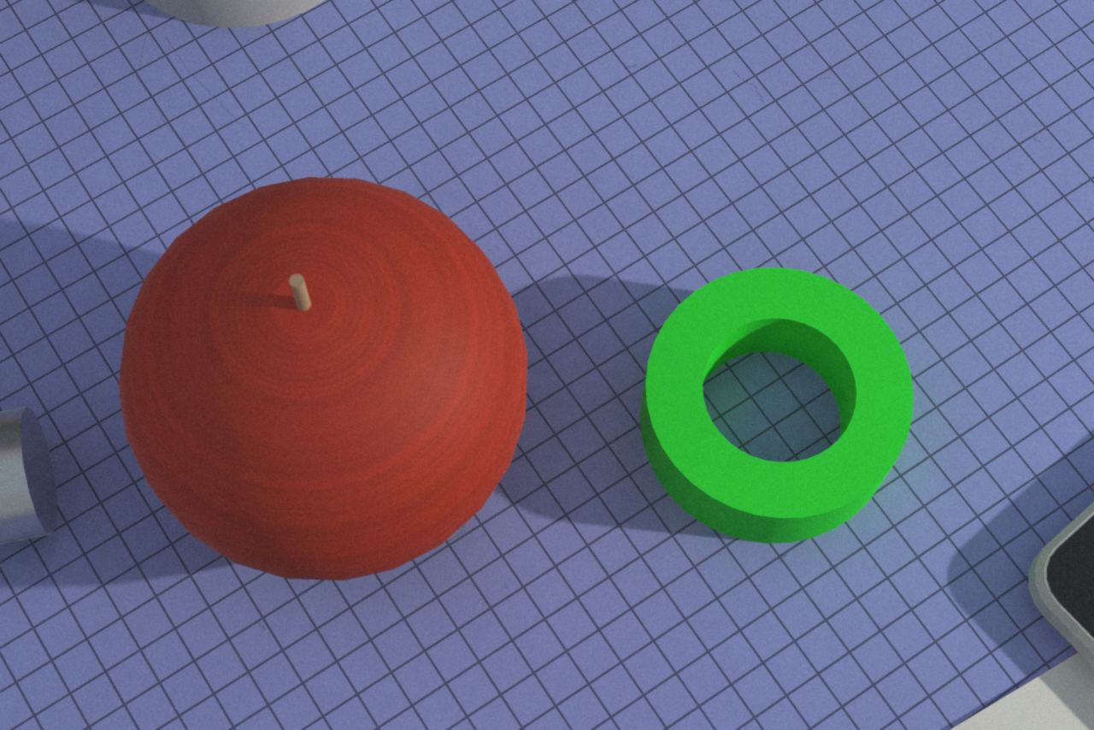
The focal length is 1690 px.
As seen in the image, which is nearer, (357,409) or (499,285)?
(357,409)

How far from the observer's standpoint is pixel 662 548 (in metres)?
0.36

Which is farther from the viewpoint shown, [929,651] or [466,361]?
[929,651]

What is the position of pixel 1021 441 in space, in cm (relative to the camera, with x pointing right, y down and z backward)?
(10.3, 1.7, -36.8)

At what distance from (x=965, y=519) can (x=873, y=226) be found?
7.1 cm

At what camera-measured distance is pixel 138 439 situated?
0.31m

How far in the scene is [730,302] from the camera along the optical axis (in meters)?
0.36

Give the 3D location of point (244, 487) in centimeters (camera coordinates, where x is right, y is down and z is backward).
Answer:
(-5.4, 2.2, -29.9)

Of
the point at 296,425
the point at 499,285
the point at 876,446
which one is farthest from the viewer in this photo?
the point at 876,446

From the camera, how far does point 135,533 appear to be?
1.174 feet

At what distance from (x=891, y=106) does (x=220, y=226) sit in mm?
170

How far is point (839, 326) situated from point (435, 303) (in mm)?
97

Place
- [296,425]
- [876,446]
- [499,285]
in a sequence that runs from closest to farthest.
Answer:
[296,425] < [499,285] < [876,446]

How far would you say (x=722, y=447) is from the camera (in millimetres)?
346

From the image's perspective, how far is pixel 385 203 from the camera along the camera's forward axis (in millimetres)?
316

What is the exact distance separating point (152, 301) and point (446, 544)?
0.09m

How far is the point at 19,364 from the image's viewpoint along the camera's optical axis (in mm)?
372

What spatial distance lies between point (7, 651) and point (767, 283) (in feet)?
0.58

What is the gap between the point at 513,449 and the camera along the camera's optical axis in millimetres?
328

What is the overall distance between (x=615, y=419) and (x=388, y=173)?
0.260 feet

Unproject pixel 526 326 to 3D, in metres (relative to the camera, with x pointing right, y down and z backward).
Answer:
(-0.004, -0.009, -0.376)

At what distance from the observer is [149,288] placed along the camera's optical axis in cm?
31.4

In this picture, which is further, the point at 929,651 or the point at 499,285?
the point at 929,651
